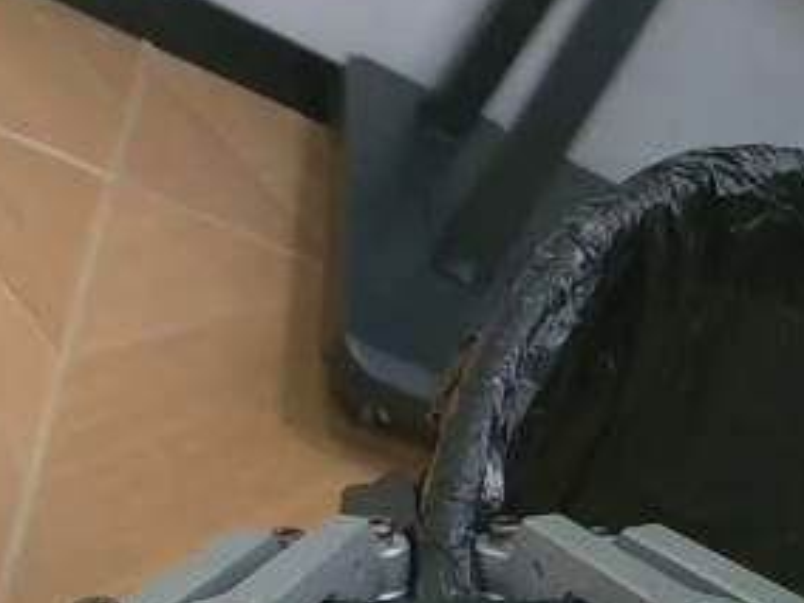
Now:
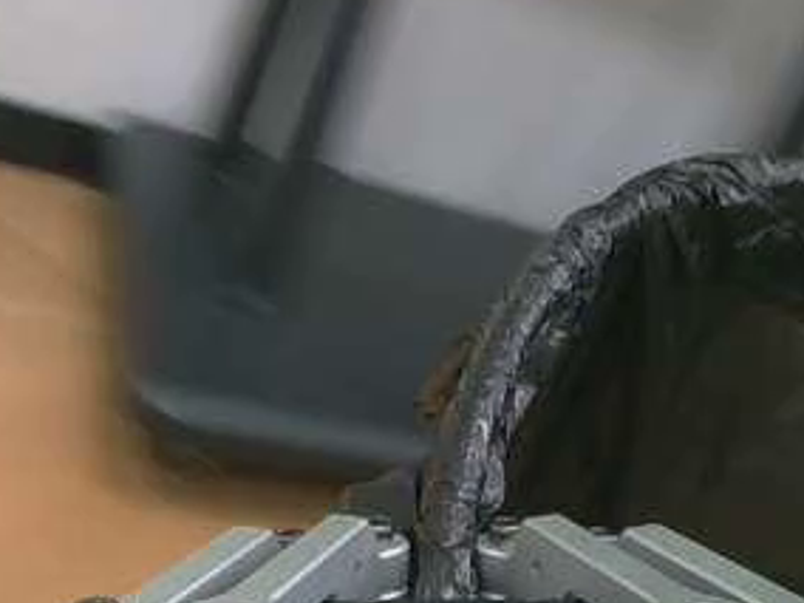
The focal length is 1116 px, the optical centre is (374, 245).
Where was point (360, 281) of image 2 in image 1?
hidden
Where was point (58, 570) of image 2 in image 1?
[237, 495]
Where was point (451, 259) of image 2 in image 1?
hidden
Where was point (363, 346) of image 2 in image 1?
hidden
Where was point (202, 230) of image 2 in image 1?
[422, 190]
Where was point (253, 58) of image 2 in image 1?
[504, 26]
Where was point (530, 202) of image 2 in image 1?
hidden
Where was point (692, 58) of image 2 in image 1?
out of view
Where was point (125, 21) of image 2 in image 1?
out of view
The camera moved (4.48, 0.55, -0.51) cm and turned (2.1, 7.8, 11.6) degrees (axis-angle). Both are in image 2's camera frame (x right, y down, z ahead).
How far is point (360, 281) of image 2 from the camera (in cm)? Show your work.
Same point in image 1: hidden, so can't triangulate
Depth ≈ 85.1 cm
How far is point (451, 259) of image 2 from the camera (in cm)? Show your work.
Same point in image 1: hidden, so can't triangulate
Depth ≈ 95.8 cm
